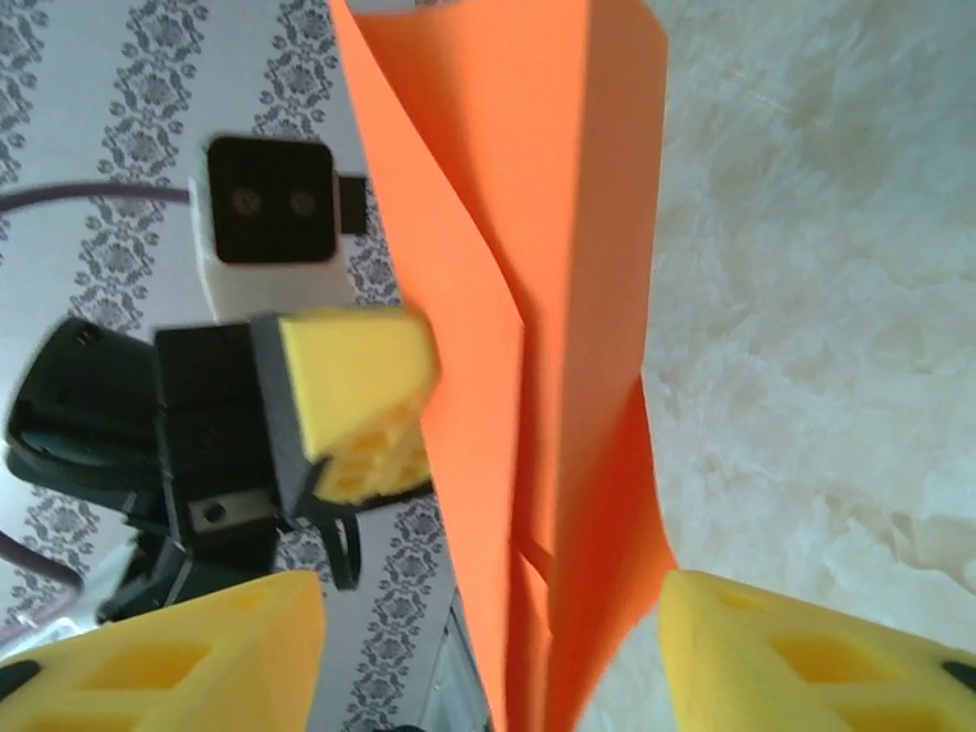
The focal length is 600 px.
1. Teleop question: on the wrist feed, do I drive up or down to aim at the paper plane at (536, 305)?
Up
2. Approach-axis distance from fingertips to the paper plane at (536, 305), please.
Around 3.4cm
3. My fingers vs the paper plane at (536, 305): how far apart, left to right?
Right: 0.8cm
